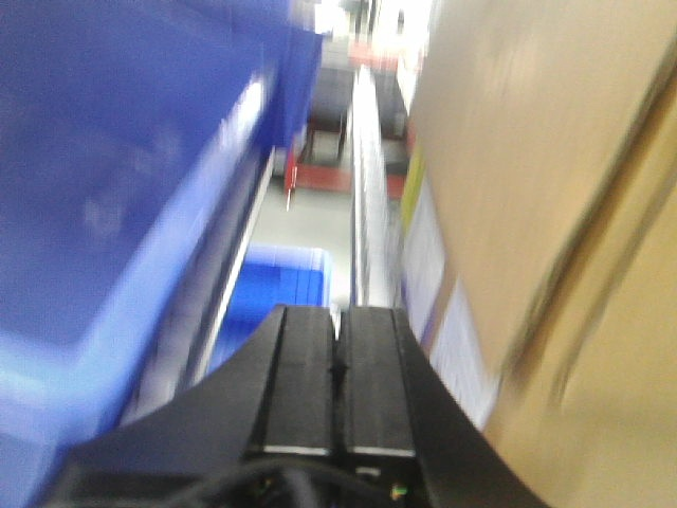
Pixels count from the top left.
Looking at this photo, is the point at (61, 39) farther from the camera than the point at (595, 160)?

Yes.

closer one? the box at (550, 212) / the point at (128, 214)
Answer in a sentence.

The box at (550, 212) is the nearer one.

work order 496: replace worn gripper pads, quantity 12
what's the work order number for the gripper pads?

it's work order 496.

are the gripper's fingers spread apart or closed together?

they look closed, with the two black fingers meeting in the middle.

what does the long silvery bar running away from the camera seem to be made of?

it looks like shiny metal.

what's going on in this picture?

a black gripper points down a narrow gap between a big blue surface on the left and a tan, cardboard-coloured one on the right, with a smaller blue object further ahead.

